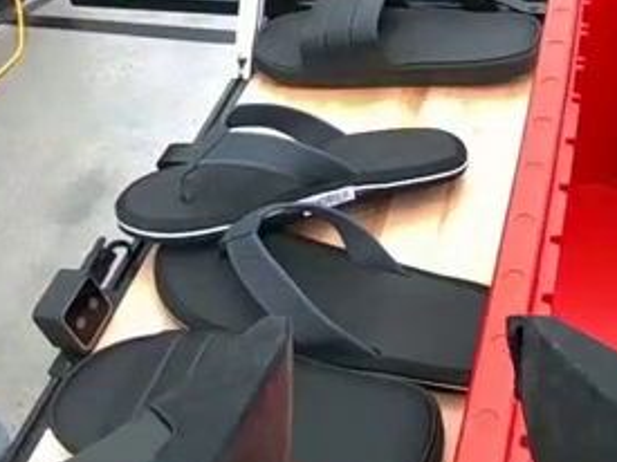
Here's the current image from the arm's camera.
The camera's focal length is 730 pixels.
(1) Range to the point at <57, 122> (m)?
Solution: 2.165 m
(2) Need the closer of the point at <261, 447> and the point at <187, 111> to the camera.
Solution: The point at <261, 447>
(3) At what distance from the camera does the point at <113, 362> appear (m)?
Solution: 0.520 m
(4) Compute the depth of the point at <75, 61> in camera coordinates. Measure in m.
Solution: 2.378 m
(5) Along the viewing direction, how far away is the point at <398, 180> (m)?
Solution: 0.590 m
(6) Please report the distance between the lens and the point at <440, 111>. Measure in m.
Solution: 0.681 m
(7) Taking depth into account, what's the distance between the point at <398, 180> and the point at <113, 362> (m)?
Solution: 0.260 m
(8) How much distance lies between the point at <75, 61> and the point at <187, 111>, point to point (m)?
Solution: 0.534 m
